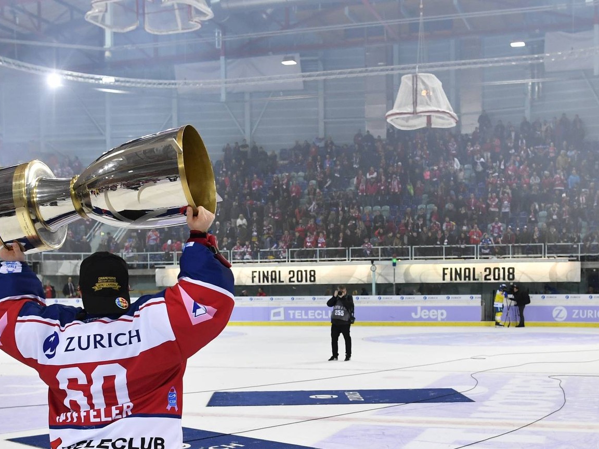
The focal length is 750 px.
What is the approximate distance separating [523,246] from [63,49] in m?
21.5

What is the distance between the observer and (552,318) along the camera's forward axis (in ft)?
78.9

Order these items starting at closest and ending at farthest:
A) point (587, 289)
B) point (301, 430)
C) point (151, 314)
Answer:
point (151, 314)
point (301, 430)
point (587, 289)

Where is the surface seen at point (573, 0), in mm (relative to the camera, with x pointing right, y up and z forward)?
(10842, 8849, 29600)

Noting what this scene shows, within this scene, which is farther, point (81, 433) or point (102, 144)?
point (102, 144)

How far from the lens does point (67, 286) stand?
90.4ft

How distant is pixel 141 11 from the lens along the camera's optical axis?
25318mm

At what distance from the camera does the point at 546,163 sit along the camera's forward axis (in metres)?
30.4

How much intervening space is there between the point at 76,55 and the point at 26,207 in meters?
34.3

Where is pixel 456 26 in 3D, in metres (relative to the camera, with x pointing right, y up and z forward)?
(6.84, 8.65, 32.63)

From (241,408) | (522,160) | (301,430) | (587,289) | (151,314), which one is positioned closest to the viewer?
(151,314)

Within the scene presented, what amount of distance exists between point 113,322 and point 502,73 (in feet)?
110

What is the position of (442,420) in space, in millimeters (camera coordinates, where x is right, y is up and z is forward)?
(1397, -1914, 7296)

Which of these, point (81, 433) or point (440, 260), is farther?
point (440, 260)

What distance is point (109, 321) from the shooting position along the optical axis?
2.20 meters

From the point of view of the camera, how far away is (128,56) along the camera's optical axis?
3424cm

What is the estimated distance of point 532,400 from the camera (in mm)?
8662

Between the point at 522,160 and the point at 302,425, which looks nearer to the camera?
the point at 302,425

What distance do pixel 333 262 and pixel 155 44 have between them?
13.0m

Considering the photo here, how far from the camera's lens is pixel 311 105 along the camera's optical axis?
3641 cm

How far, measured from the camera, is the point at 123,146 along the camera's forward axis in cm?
183

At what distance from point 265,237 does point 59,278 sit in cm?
832

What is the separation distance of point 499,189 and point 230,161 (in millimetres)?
12209
